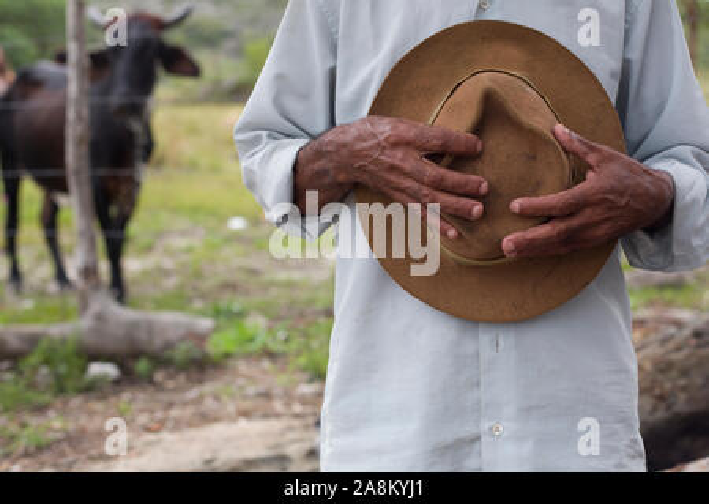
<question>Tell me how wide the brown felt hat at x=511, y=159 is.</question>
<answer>About 28.9 cm</answer>
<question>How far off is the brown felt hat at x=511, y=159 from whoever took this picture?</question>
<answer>About 129.0 cm</answer>
